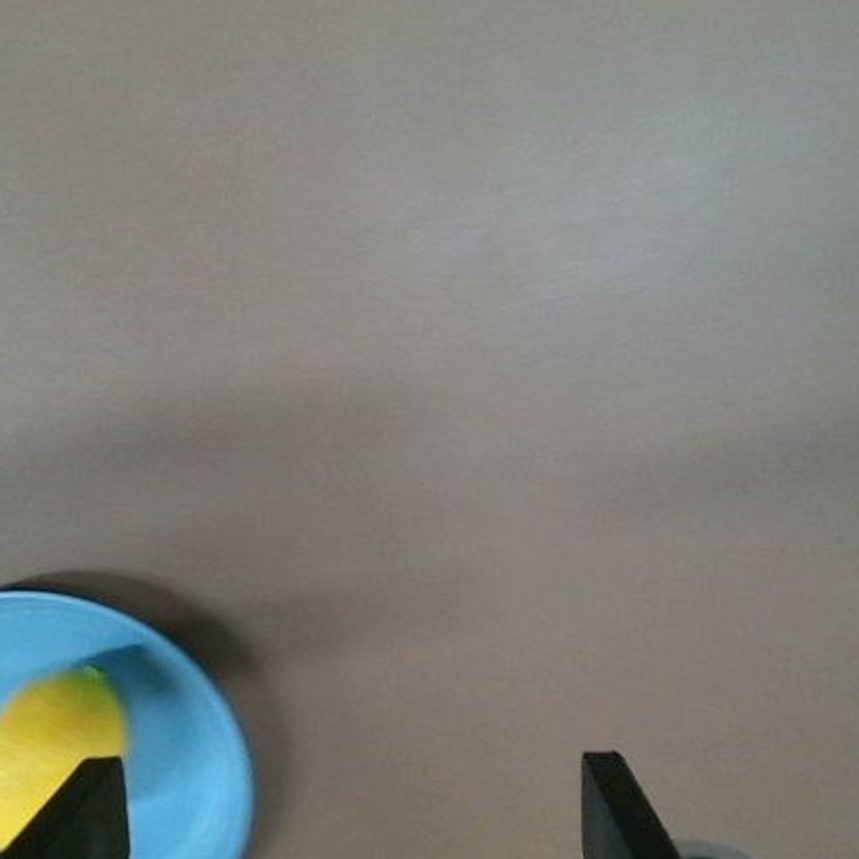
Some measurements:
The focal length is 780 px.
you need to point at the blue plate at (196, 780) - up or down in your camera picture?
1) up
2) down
2) down
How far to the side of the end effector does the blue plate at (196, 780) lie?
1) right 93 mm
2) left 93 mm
2) left 93 mm
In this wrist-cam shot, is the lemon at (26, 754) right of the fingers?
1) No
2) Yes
1) No
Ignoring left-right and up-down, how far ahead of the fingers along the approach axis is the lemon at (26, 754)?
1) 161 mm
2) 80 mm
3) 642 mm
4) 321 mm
1) 161 mm
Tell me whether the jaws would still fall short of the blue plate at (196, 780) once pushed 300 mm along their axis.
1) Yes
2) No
2) No
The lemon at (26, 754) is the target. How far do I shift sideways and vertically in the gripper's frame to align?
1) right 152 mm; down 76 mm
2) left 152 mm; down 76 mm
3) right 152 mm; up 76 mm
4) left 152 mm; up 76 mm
2) left 152 mm; down 76 mm
